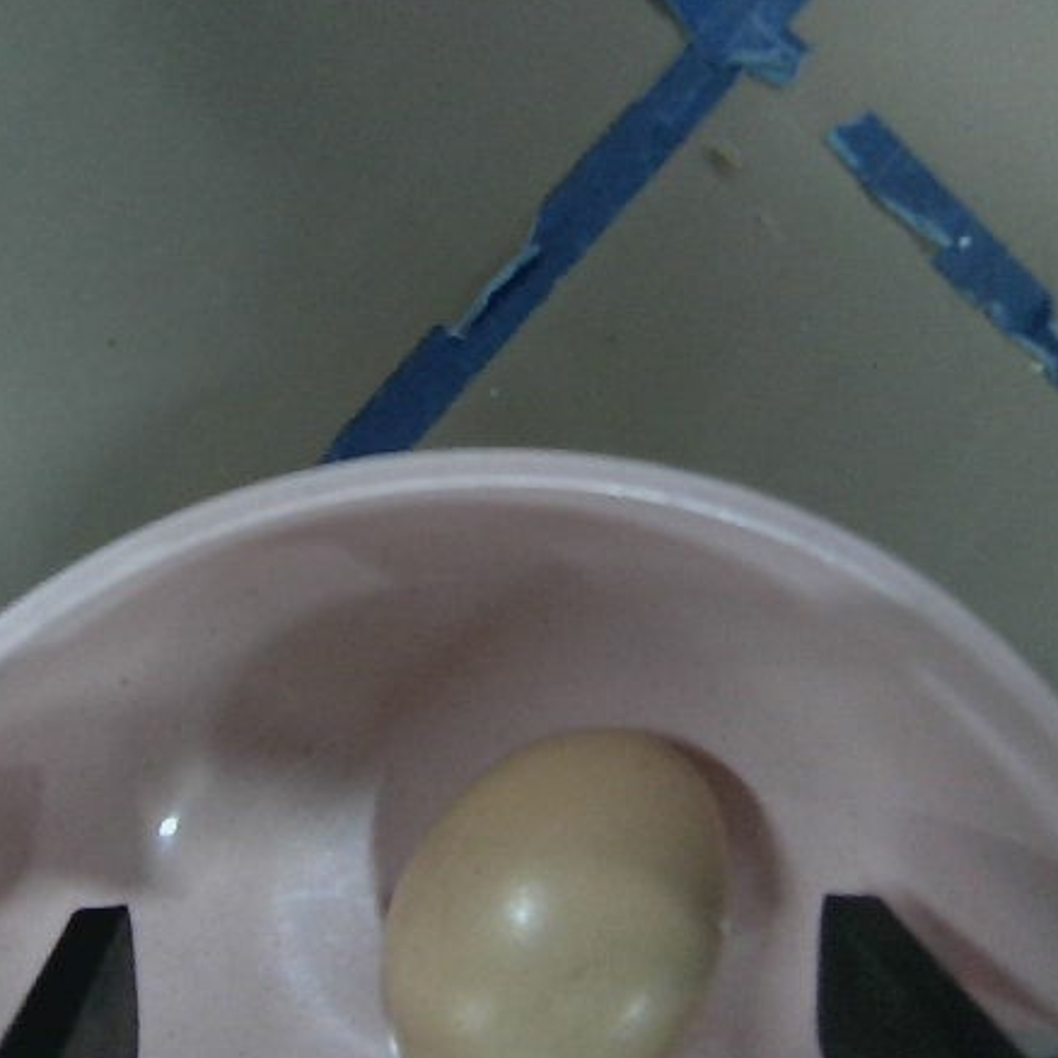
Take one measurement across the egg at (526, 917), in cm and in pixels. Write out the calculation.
Physical size ≈ 4.8 cm
Edge pixels: (385, 917), (725, 917)
Apparent size = 725 − 385 = 340 px
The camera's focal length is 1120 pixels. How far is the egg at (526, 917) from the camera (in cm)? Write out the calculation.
Distance = focal length × physical size / apparent size = 1120 × 4.8 / 340 = 15.8 cm
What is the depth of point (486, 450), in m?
0.17
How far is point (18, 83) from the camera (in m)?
0.16
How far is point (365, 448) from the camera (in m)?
0.17
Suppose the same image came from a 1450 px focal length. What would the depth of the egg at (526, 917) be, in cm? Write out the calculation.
Distance = focal length × physical size / apparent size = 1450 × 4.8 / 340 = 20.5 cm
